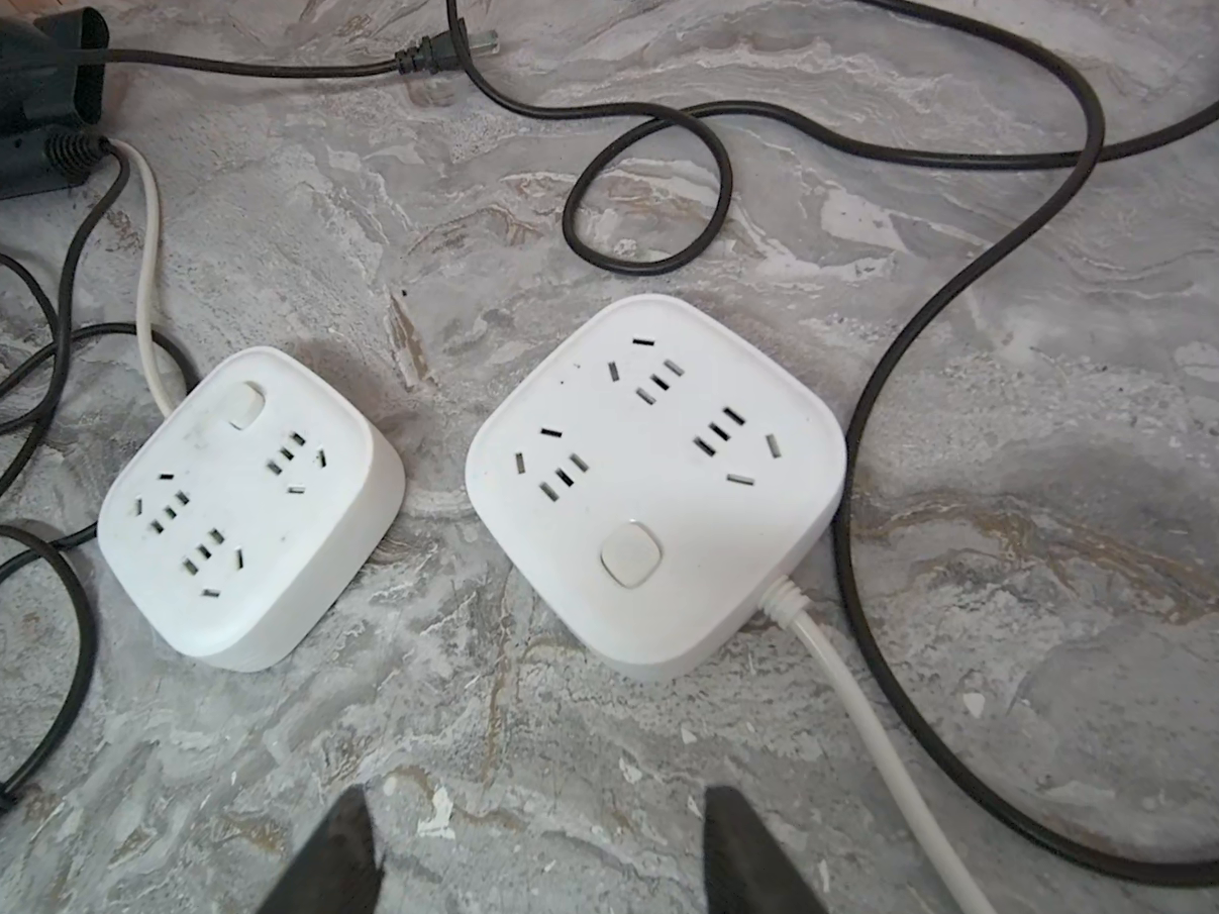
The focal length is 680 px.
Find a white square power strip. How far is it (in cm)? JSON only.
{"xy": [658, 457], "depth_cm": 20.9}
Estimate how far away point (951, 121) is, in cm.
27.0
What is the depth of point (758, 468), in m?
0.20
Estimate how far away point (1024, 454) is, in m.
0.21
